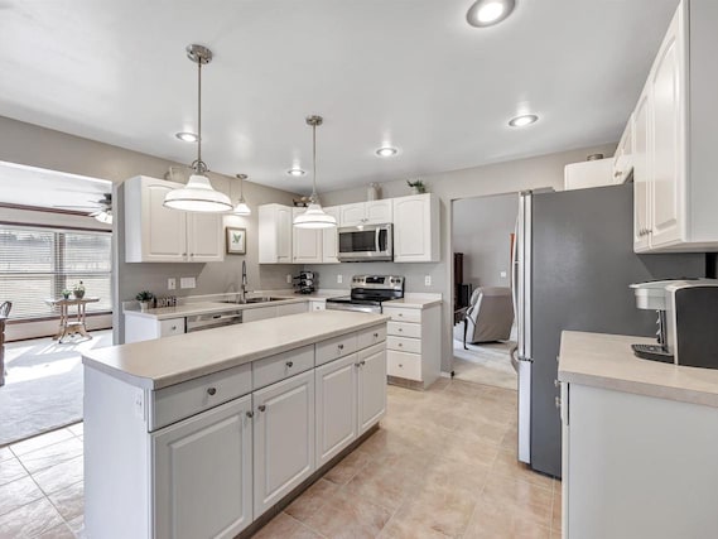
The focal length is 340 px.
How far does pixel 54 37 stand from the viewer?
1624mm

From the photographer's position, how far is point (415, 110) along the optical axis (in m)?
2.56

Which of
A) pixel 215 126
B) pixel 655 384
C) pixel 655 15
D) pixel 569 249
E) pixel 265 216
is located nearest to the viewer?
pixel 655 384

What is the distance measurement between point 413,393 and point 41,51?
3.87 metres

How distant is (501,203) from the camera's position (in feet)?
24.0

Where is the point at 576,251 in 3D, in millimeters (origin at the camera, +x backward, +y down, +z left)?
(-2122, -107, -1306)

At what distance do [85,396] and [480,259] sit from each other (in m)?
7.27

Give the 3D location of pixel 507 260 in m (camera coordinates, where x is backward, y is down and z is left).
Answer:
(-7.16, -0.18, -3.05)

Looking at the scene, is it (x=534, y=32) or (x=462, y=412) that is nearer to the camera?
(x=534, y=32)

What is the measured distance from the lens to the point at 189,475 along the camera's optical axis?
131cm

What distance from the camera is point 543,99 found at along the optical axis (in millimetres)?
2415

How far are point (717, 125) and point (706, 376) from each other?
32.6 inches

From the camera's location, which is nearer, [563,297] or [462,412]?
[563,297]

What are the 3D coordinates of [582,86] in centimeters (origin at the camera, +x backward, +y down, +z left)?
(-226, -118, -143)

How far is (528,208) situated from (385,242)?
2.04m

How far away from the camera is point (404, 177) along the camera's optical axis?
14.6ft

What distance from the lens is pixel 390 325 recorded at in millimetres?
3844

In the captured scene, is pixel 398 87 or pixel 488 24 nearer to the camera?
pixel 488 24

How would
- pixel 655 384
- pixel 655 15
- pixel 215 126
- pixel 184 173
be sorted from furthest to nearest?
pixel 184 173 → pixel 215 126 → pixel 655 15 → pixel 655 384

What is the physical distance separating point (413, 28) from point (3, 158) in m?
3.08

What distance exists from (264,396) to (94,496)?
2.74 feet

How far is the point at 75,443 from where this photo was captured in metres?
2.52

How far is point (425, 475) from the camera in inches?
87.3
